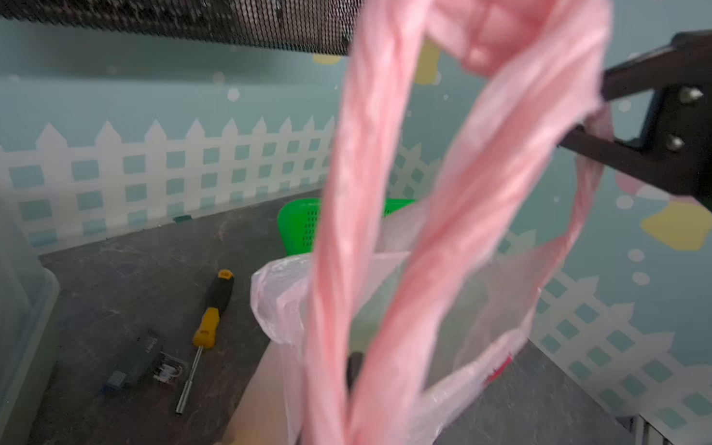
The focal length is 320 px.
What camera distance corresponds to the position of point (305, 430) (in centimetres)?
6.9

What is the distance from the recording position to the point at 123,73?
1.311 feet

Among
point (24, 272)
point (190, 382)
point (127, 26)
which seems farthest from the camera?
point (190, 382)

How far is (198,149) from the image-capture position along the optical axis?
1.760 feet

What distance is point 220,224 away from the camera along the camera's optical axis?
538mm

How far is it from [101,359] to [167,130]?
0.307 metres

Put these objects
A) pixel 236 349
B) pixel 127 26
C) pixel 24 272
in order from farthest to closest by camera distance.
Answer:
1. pixel 236 349
2. pixel 24 272
3. pixel 127 26

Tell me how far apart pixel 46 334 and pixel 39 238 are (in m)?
0.199

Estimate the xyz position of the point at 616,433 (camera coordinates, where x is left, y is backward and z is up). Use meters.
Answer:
(-0.368, -0.490, -0.281)

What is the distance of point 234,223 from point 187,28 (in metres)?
0.328

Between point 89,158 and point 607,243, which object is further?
point 607,243

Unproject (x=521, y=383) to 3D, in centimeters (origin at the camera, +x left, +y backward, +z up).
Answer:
(-24.2, -49.8, -22.1)

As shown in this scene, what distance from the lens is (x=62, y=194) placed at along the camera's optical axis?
1.390 feet

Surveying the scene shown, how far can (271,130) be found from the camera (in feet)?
2.075

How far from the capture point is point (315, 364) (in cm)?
7.3

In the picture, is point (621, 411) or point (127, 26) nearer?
point (127, 26)

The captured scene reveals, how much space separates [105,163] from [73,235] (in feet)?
0.384

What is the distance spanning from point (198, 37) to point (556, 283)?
0.692 meters

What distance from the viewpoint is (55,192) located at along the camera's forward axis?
41.6 centimetres

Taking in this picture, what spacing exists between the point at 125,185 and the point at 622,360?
88.5 cm

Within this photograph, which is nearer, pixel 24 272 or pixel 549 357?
pixel 24 272

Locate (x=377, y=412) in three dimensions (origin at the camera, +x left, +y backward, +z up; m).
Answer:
(-0.004, -0.073, -0.039)

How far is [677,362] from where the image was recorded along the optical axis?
562mm
